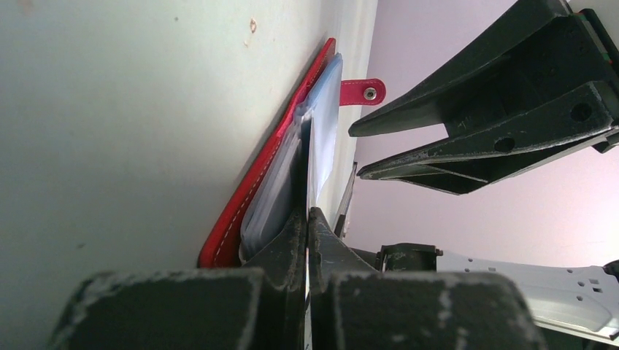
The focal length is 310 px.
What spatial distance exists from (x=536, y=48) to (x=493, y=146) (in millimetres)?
55

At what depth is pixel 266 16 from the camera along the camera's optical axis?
0.336ft

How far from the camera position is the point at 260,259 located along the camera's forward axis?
0.278 ft

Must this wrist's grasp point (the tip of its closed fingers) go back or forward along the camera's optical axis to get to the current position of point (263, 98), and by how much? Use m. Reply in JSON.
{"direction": "back", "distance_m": 0.037}

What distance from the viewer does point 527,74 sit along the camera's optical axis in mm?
170

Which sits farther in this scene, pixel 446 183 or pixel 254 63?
pixel 446 183

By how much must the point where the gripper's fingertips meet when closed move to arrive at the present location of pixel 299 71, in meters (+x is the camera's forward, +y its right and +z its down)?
(0.001, -0.004, -0.068)

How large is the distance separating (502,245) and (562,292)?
0.393 metres

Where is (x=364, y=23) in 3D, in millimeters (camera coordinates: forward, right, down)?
(402, 69, -196)

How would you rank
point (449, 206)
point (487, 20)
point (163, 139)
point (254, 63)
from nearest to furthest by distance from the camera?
point (163, 139) < point (254, 63) < point (487, 20) < point (449, 206)

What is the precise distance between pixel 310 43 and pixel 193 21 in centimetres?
10.4

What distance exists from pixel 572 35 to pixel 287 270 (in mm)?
173

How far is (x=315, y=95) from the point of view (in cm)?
15.5

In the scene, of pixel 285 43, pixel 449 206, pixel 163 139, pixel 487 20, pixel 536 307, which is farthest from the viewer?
pixel 449 206

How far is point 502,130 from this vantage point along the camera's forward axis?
0.161m

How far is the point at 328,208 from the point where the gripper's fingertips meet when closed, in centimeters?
22.2

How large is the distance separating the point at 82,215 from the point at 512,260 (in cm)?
87.2

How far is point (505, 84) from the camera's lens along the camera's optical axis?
0.597 feet

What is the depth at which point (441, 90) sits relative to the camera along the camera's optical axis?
0.183m

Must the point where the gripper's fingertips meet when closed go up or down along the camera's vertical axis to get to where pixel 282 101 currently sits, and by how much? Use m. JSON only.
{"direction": "up", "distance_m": 0.050}

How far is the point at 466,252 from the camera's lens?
29.58 inches

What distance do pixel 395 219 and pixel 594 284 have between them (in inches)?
16.65

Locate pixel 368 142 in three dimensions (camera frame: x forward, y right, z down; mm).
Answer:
(706, 130, -76)

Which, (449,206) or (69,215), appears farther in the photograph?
(449,206)

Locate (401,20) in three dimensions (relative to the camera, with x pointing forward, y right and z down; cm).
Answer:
(59.1, 17.2, -29.5)

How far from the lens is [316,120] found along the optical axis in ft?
0.521

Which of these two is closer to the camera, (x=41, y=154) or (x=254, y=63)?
(x=41, y=154)
